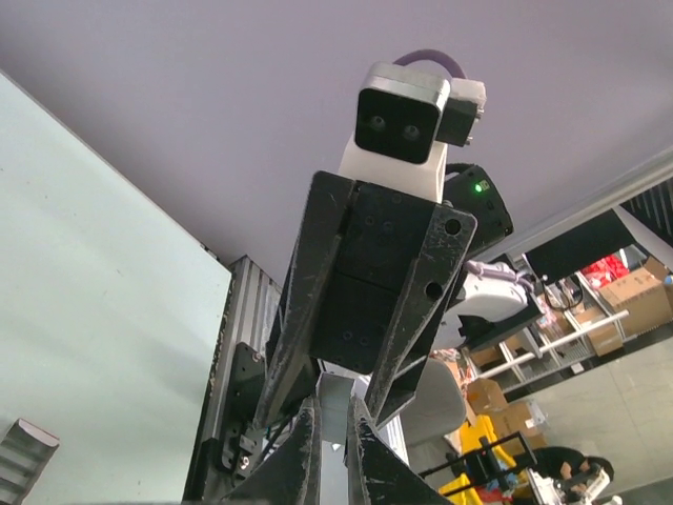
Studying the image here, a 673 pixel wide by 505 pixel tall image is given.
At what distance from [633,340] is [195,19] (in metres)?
3.76

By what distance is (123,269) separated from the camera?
0.46 metres

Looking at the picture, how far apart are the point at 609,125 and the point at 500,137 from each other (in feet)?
0.55

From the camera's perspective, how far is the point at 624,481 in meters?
3.25

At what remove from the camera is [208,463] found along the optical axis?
1.450ft

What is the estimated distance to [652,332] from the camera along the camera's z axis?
313.5cm

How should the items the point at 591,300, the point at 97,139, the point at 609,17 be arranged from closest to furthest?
the point at 609,17 → the point at 97,139 → the point at 591,300

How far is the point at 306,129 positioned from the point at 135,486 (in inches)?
19.75

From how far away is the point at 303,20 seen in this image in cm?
55.3

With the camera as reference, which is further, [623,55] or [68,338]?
[623,55]

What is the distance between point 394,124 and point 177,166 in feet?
1.82

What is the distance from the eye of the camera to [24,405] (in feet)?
1.07

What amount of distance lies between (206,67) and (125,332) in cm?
38.4

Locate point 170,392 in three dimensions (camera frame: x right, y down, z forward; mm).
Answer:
(-183, 148, 442)

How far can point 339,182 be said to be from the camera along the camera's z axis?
0.20 metres

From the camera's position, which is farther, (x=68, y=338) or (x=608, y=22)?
(x=608, y=22)

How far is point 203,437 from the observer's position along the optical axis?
1.511 ft

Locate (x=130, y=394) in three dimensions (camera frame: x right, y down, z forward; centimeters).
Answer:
(-20.8, 13.7, 40.5)

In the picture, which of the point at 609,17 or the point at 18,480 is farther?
the point at 609,17

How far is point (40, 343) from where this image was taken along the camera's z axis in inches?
13.94

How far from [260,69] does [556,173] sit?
1.650 feet

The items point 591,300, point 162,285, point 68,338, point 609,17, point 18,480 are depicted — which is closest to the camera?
point 18,480

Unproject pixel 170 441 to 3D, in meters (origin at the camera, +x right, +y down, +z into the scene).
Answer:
(-0.174, 0.191, 0.420)
